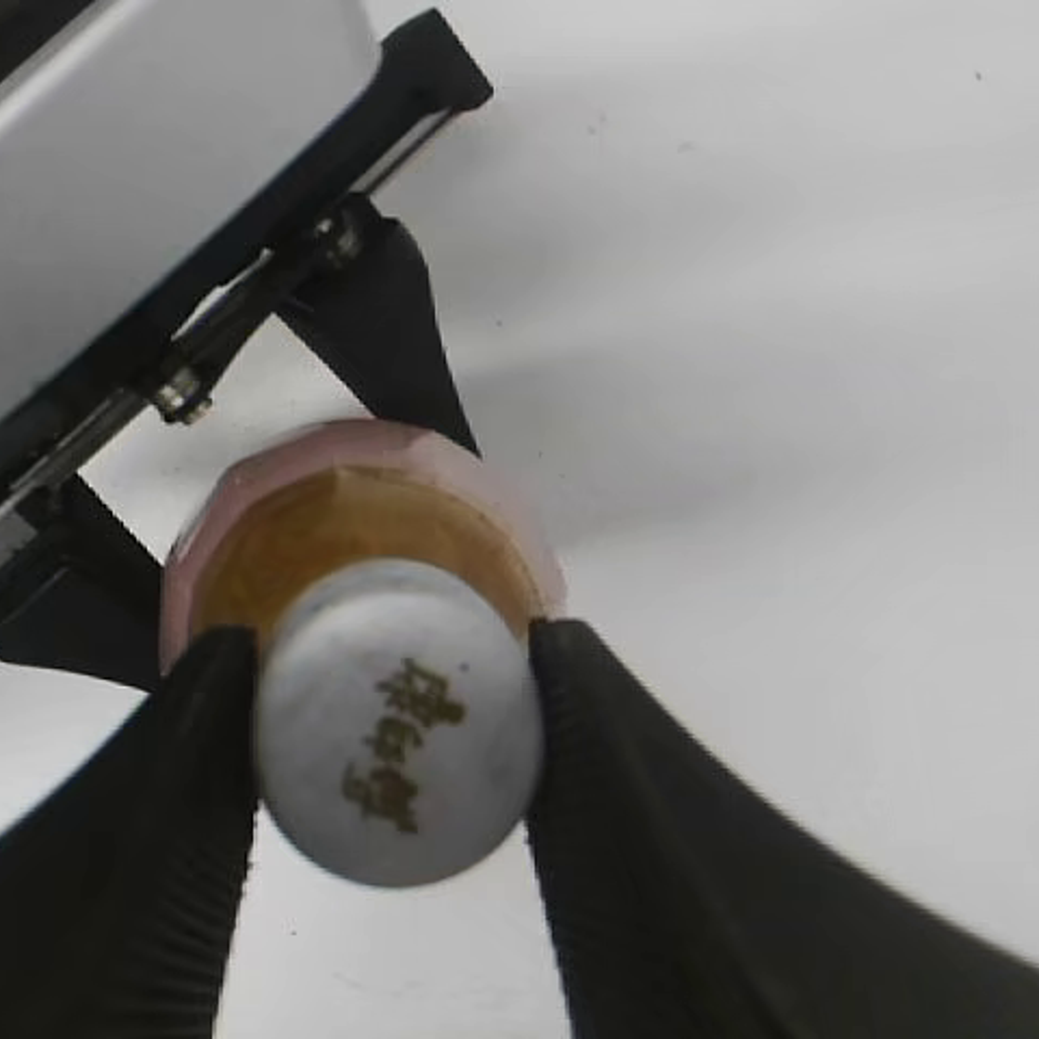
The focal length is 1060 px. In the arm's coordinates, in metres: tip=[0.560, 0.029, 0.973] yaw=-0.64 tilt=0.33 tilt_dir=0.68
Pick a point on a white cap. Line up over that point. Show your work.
White cap: pixel (397, 702)
Going straight down, the gripper lands at: (395, 702)
Error right in the picture: about -0.001 m
Error up in the picture: about 0.005 m
Picture right, in the arm's axes = (cos(yaw), sin(yaw)) = (cos(-0.64), sin(-0.64)) = (0.802, -0.597)
Picture up, in the arm's axes = (-sin(yaw), cos(yaw)) = (0.597, 0.802)
Move = error right * picture right + error up * picture up = -0.001 * (0.802, -0.597) + 0.005 * (0.597, 0.802) = (0.002, 0.005) m
New position = tip + move = (0.560, 0.029) + (0.002, 0.005) = (0.562, 0.034) m
Distance to move = sqrt(0.002^2 + 0.005^2) = 0.005 m
Lined up before the move (within 0.02 m)? 0.005 < 0.02, so yes
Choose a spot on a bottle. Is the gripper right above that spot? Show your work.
Bottle: pixel (388, 574)
Going straight down, the gripper lands at: (395, 702)
Error right in the picture: about -0.001 m
Error up in the picture: about 0.016 m
Picture right, in the arm's axes = (cos(yaw), sin(yaw)) = (cos(-0.64), sin(-0.64)) = (0.802, -0.597)
Picture up, in the arm's axes = (-sin(yaw), cos(yaw)) = (0.597, 0.802)
Move = error right * picture right + error up * picture up = -0.001 * (0.802, -0.597) + 0.016 * (0.597, 0.802) = (0.009, 0.013) m
New position = tip + move = (0.560, 0.029) + (0.009, 0.013) = (0.569, 0.042) m
Distance to move = sqrt(0.009^2 + 0.013^2) = 0.016 m
Lined up (within 0.02 m)? 0.016 < 0.02, so yes
